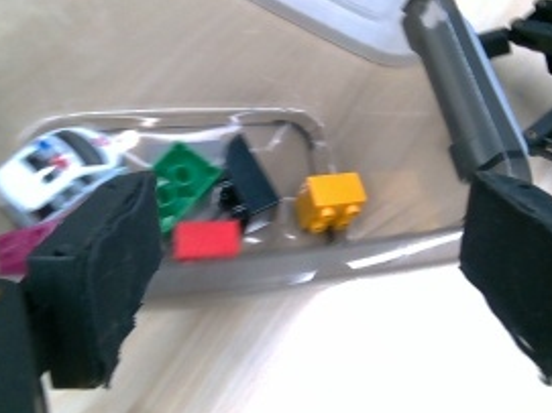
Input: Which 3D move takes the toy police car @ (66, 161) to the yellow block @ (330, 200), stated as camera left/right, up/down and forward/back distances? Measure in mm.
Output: 137 mm right, 21 mm down, 29 mm forward
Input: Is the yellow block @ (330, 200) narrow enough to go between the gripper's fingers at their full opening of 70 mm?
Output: Yes
